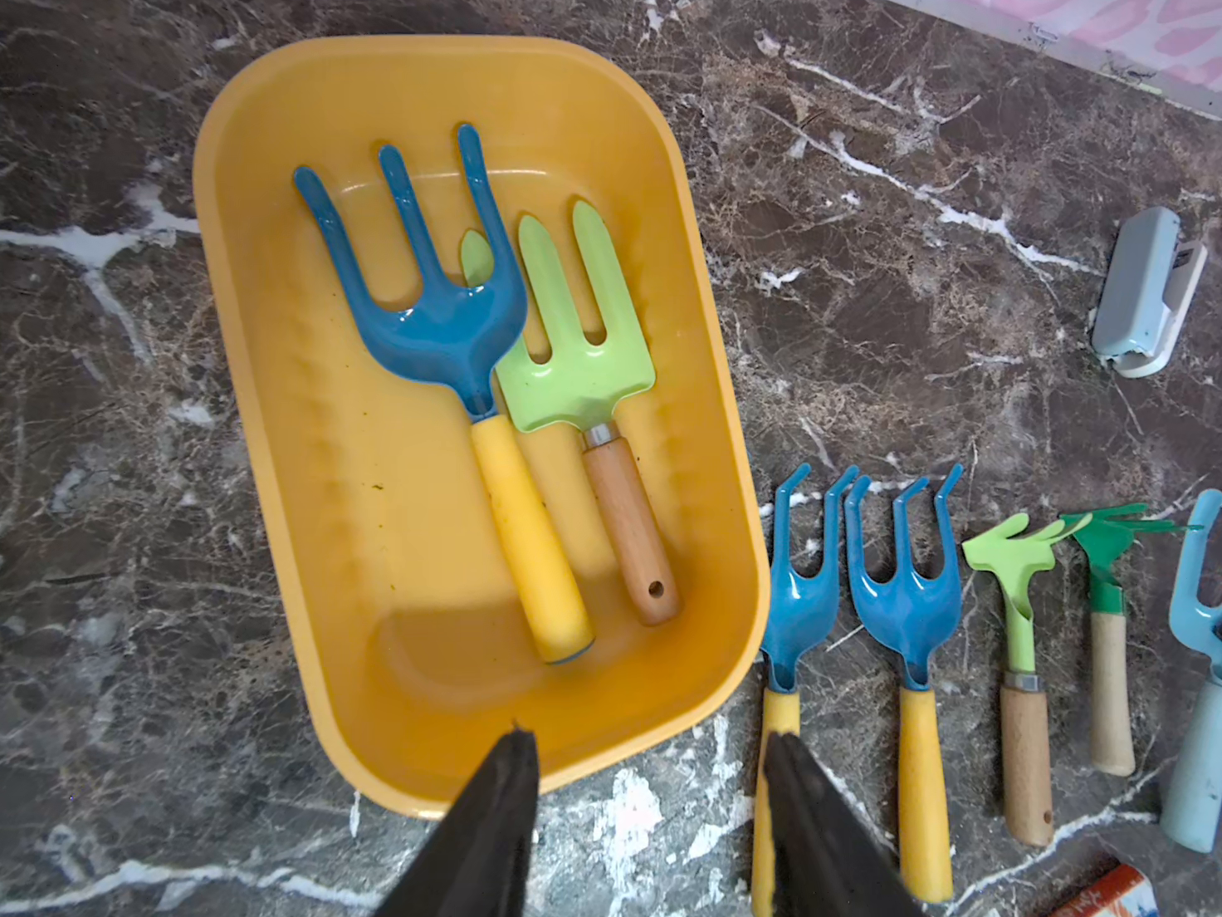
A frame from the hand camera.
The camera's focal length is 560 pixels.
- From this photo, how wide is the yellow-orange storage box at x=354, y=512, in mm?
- 162 millimetres
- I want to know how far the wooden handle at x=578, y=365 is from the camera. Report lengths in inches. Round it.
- 10 inches
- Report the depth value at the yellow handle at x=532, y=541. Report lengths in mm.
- 235 millimetres
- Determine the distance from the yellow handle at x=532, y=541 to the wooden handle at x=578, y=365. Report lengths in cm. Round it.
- 8 centimetres
